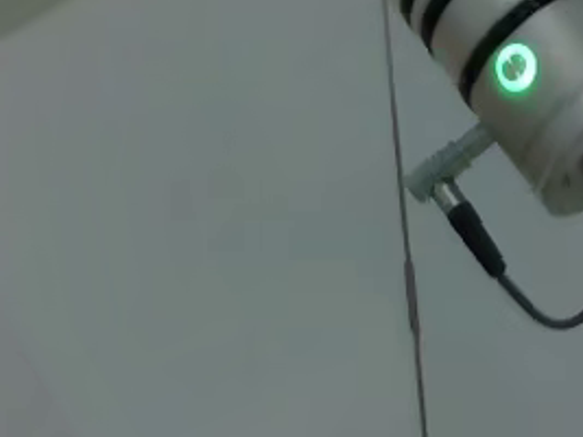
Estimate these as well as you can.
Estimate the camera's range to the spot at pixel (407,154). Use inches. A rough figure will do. roughly 29 in
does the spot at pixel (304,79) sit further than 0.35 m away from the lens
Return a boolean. true
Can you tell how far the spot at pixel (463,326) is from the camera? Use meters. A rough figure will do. roughly 0.74 m
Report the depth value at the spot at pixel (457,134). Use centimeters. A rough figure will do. roughly 73 cm
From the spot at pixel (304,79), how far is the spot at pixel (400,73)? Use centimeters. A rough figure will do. roughly 5 cm
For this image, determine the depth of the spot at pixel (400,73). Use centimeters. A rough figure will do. roughly 74 cm
